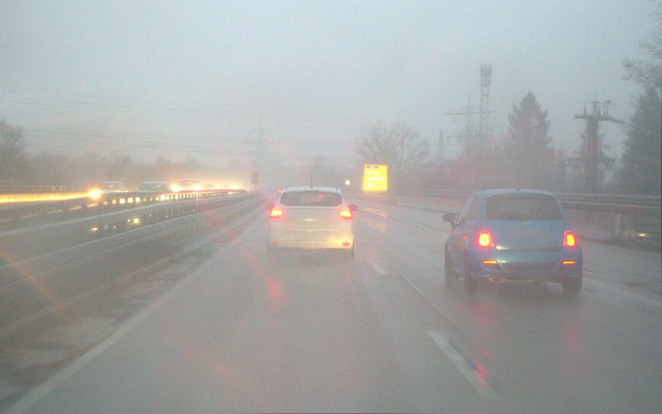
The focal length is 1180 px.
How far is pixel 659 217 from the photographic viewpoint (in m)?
15.2

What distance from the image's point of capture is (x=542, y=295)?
1528cm

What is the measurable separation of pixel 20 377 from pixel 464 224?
25.2 feet

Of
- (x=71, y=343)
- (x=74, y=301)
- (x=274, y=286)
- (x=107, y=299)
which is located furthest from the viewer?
(x=274, y=286)

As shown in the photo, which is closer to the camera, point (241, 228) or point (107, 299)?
point (107, 299)

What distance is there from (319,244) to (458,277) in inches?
269

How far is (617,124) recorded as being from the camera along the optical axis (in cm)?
1538

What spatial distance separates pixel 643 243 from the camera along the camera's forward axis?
15.3 meters

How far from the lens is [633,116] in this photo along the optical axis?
15340 mm

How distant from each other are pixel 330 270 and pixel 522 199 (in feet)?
22.9

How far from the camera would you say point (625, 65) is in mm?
15226

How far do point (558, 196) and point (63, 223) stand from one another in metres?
10.6

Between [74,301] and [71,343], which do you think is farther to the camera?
[74,301]

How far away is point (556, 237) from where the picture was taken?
15.3m

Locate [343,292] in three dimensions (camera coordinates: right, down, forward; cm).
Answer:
(28, 166, 2211)

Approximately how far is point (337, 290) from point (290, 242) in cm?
126

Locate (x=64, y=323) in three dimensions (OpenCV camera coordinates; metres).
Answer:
(-2.80, 1.28, 12.55)

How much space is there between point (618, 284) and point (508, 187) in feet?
6.15

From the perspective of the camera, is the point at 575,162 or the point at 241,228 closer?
the point at 575,162

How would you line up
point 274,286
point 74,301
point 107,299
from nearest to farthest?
1. point 74,301
2. point 107,299
3. point 274,286

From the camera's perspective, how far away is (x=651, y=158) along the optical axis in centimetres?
1519

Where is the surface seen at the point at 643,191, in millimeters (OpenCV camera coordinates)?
(4063, -141, 15267)

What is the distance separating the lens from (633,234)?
1526 centimetres
